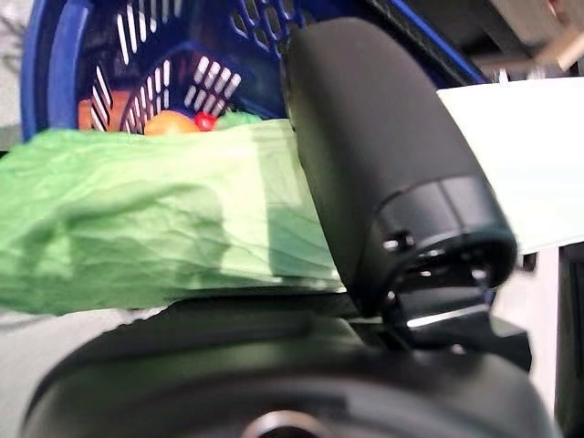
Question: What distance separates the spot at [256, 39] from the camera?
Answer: About 270 millimeters

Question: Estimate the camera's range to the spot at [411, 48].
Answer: About 264 millimeters

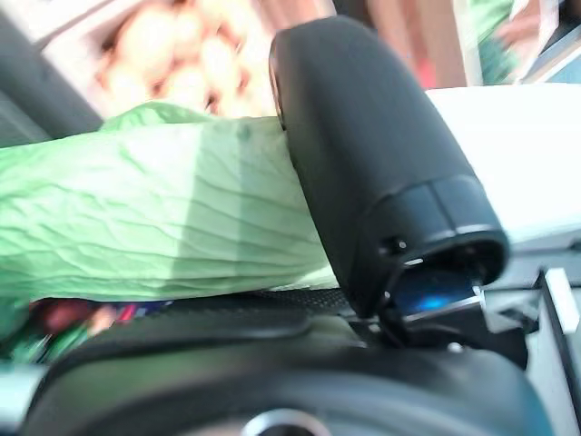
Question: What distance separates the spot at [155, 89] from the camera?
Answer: About 329 millimeters

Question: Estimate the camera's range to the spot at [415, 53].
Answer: About 379 millimeters

